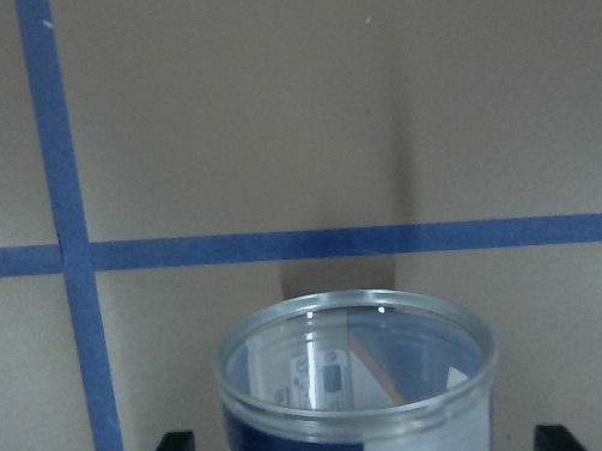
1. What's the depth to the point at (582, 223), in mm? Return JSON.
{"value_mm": 180}
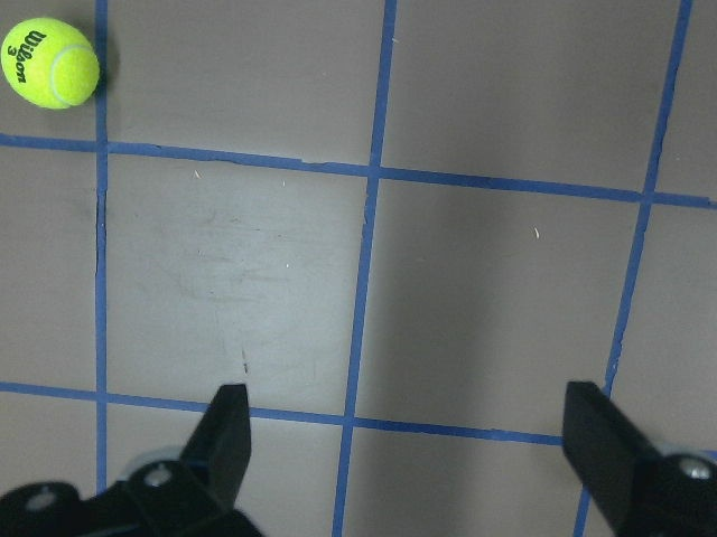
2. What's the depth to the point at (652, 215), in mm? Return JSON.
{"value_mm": 461}
